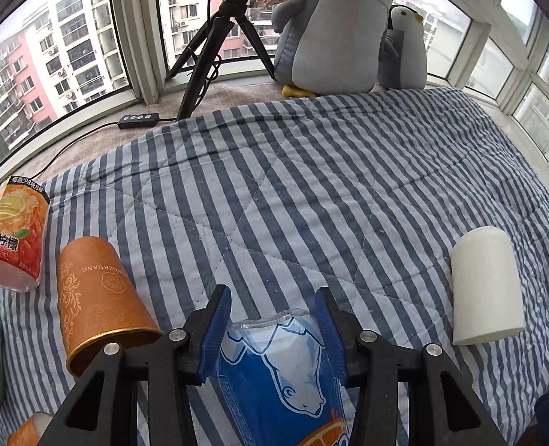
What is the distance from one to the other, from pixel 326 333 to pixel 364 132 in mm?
263

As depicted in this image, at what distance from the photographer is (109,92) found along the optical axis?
288 millimetres

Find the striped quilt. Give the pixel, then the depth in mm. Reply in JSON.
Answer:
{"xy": [309, 184], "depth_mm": 217}

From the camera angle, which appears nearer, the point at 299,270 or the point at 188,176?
the point at 299,270

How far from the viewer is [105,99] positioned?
28.7cm

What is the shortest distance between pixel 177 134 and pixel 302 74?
208mm

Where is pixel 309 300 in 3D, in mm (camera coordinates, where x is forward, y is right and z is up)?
(165, 26, -58)

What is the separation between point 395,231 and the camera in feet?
0.657

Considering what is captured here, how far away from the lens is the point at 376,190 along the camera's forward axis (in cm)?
22.3

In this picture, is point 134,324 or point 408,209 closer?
point 134,324

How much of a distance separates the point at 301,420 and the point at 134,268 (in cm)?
16.6

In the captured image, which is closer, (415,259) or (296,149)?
(415,259)

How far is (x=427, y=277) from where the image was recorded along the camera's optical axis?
0.179m

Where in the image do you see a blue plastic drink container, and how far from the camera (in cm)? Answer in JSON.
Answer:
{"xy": [283, 379], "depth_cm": 8.4}

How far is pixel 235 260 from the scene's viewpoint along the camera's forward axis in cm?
17.7

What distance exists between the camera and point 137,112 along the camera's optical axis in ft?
0.948

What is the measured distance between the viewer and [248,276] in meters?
0.171

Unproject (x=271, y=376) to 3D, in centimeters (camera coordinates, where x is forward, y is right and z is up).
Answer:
(8.5, -0.1, -6.7)

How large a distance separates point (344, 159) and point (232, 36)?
0.967 ft

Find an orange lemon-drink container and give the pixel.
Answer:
[13, 233]

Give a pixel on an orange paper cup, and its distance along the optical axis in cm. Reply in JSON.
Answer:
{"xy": [99, 304], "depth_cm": 9.1}
